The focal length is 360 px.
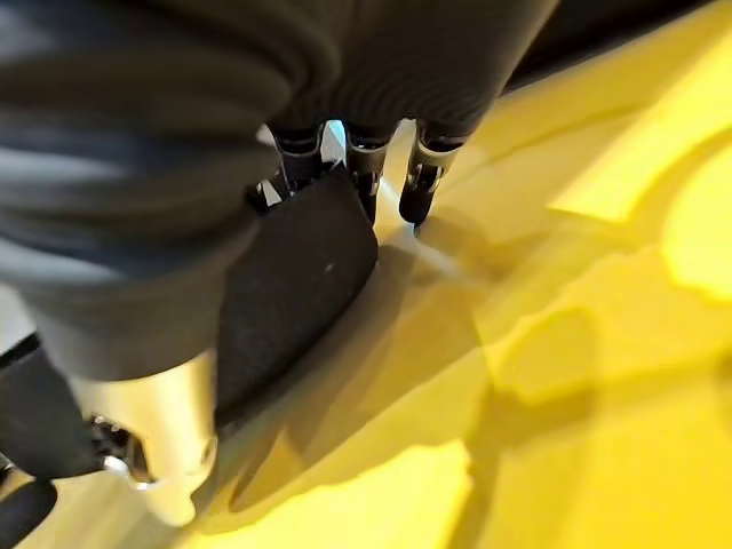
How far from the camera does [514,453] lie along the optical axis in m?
0.08

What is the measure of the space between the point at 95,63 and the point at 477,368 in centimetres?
9.8

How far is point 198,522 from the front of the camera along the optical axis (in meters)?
0.13

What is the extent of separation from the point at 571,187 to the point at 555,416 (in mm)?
80

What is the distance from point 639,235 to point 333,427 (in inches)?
4.06

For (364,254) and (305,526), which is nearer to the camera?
(305,526)

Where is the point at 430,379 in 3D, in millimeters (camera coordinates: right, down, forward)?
(24, 26, 107)

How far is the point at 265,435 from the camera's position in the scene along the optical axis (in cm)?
13.9

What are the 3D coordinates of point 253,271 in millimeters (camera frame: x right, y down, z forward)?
(-31, -7, 117)

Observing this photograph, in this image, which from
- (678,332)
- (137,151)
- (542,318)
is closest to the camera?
(137,151)

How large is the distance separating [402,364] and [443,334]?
1.7 cm

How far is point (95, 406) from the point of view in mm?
71

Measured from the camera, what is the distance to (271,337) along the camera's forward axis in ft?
0.42

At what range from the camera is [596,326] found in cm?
8.6

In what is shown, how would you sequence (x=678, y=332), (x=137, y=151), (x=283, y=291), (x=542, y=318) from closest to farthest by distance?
(x=137, y=151) < (x=678, y=332) < (x=542, y=318) < (x=283, y=291)

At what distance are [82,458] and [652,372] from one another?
154 mm

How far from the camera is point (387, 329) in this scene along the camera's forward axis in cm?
13.5

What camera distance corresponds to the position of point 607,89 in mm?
142

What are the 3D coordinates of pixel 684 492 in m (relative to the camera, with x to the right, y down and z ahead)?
(0.055, 0.033, 0.059)

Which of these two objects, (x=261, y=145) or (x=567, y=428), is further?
(x=567, y=428)

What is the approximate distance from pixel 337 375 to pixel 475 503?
0.07 metres

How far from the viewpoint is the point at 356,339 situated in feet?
0.47

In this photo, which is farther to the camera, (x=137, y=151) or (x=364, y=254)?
(x=364, y=254)
